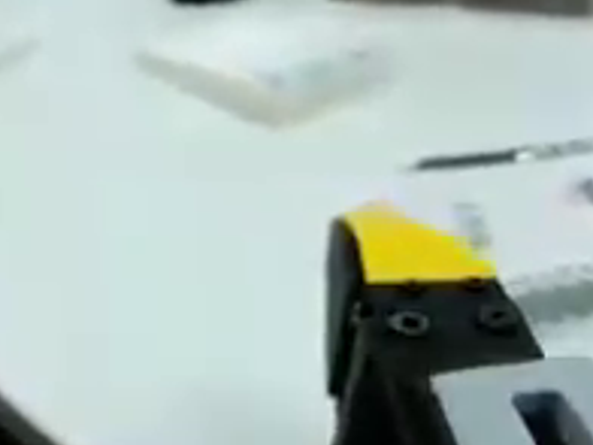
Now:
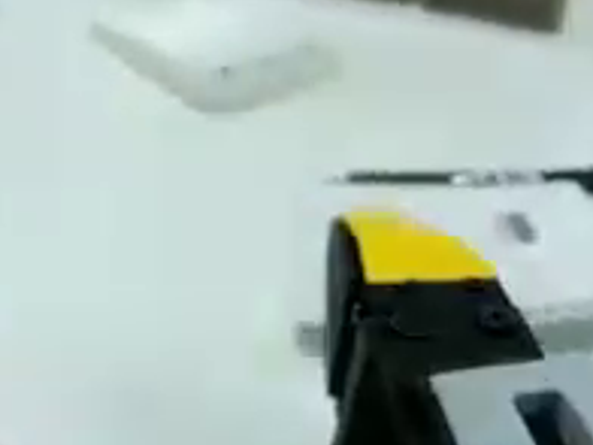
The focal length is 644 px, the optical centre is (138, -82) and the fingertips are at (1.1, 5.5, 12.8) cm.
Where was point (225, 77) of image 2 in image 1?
[274, 88]
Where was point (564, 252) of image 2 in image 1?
out of view
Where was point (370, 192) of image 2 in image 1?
[432, 177]
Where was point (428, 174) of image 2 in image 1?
[491, 154]
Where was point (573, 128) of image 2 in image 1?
out of view
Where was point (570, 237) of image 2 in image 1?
out of view
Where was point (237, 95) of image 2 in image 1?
[289, 105]
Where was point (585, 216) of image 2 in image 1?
out of view
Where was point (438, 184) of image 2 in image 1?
[503, 162]
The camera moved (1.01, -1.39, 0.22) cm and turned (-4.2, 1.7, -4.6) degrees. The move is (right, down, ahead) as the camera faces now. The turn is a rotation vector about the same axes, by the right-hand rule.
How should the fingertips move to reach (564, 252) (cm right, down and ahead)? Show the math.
In image 1: out of view, so can't triangulate
Depth by eye ≈ 16.2 cm
Right of the camera ≈ 14.6 cm
Down from the camera ≈ 11.4 cm
From the fingertips = (right, down, depth) − fingertips = (14.6, 11.4, 16.2) − (1.1, 5.5, 12.8) = (13.5, 5.9, 3.4) cm
Would the fingertips close on that exact spot? no
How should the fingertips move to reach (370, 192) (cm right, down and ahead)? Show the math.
In image 1: (432, 177)
Lens distortion: too large to triangulate
Depth by eye ≈ 22.2 cm
Right of the camera ≈ 9.0 cm
Down from the camera ≈ 10.6 cm
From the fingertips = (right, down, depth) − fingertips = (9.0, 10.6, 22.2) − (1.1, 5.5, 12.8) = (7.9, 5.1, 9.4) cm
Would the fingertips close on that exact spot? no
